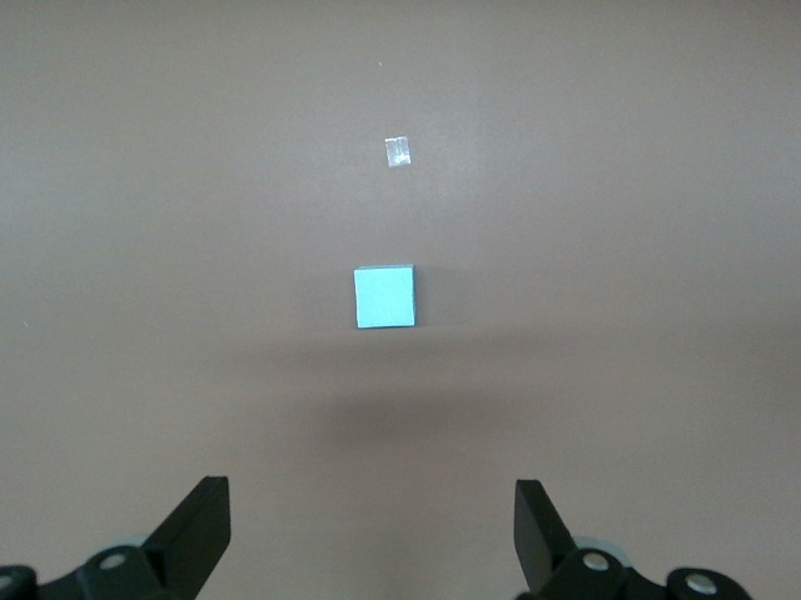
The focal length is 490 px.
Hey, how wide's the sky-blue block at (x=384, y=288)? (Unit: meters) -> I'd say 0.058 meters.
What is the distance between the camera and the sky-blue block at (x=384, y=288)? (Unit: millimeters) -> Approximately 490 millimeters.
